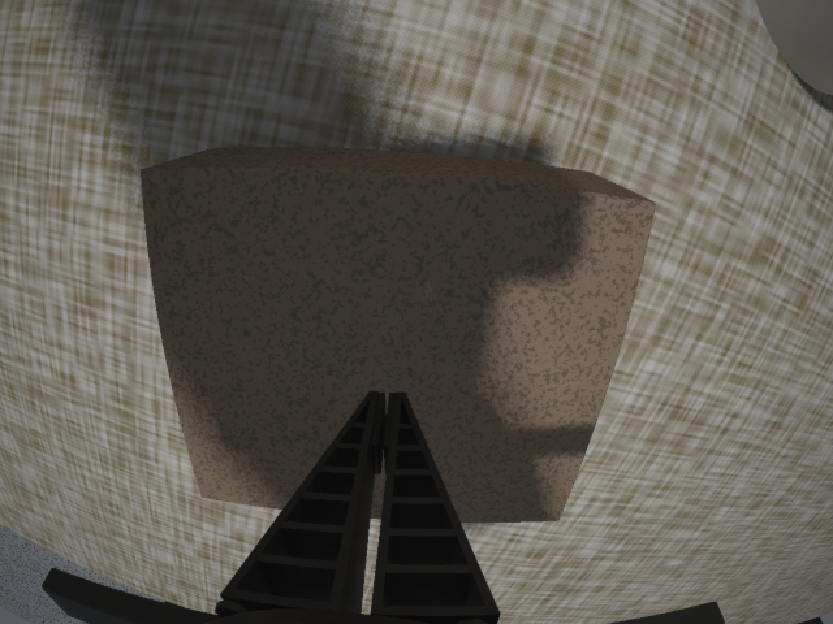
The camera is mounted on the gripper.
The end effector reaches point [413, 319] with its fingertips after moving seven millimetres to the right, twenty-one millimetres up and fourteen millimetres forward.
Along the tool axis, the box at pixel [391, 310] sits beyond the tool tip by fourteen millimetres.
For the fingers to point right at the box at pixel [391, 310], the wrist-cam view says move up.
In image space, the end effector points at point [130, 398] after moving down.
